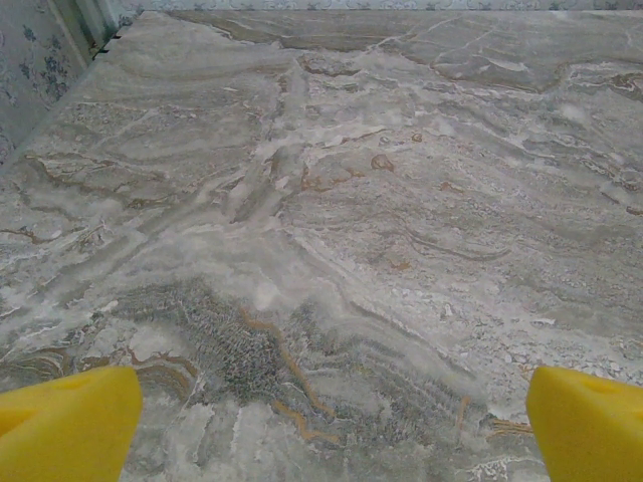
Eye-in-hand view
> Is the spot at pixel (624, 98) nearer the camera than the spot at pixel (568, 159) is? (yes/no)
No.
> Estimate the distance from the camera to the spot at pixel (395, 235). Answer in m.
0.202 m.
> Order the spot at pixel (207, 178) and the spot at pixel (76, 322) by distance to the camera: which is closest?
The spot at pixel (76, 322).
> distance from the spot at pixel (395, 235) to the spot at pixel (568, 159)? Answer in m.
0.124 m.
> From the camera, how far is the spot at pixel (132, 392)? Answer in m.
0.093 m.
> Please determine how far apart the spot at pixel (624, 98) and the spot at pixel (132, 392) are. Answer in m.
0.340 m.
